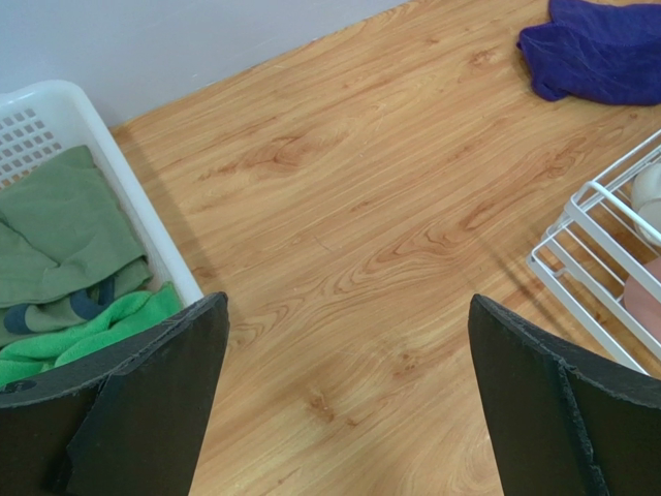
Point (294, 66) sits 23.4 in from the camera.
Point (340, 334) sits 16.9 in from the camera.
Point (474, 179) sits 19.9 in from the camera.
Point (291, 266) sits 18.3 in from the camera.
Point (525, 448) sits 3.9 in from the camera.
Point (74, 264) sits 15.7 in from the camera.
